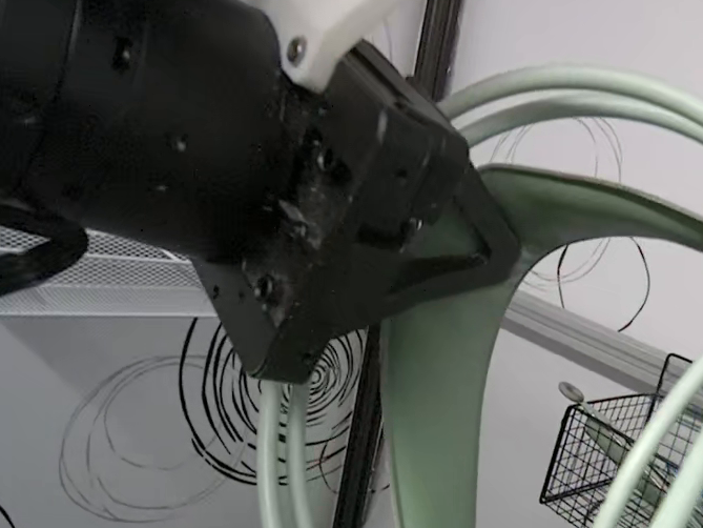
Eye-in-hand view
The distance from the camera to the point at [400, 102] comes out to sixteen centimetres.
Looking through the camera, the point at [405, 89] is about eighteen centimetres away.
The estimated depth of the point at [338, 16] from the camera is seventeen centimetres.
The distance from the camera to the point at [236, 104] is seventeen centimetres.
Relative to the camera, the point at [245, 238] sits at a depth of eighteen centimetres.
